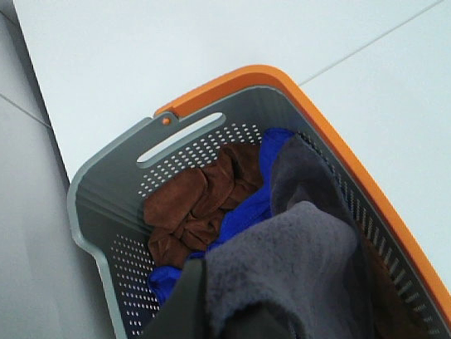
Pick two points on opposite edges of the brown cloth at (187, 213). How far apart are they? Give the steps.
Actual span ≈ 17.6 cm
Endpoints: (148, 243), (258, 161)
Span in pixels = √((258 - 148)² + (243 - 161)²) = 137 px
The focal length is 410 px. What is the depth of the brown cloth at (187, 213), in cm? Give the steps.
Depth = focal length · actual span / span in pixels = 410 · 17.6 / 137 = 52.7 cm
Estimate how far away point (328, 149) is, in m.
0.37
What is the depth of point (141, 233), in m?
0.54
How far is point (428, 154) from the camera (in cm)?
51.1
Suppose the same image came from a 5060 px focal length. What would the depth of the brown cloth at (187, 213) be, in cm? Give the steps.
Depth = focal length · actual span / span in pixels = 5060 · 17.6 / 137 = 650.0 cm
